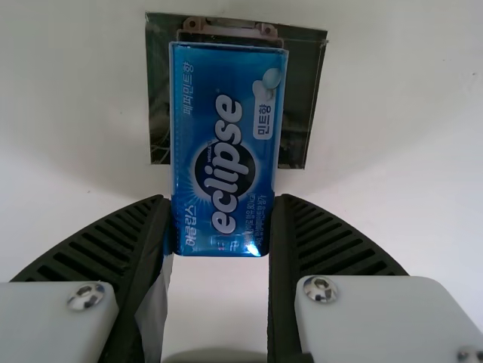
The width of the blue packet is 1.5 in.
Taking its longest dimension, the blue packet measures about 2.9 in.
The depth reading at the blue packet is 3.7 in.
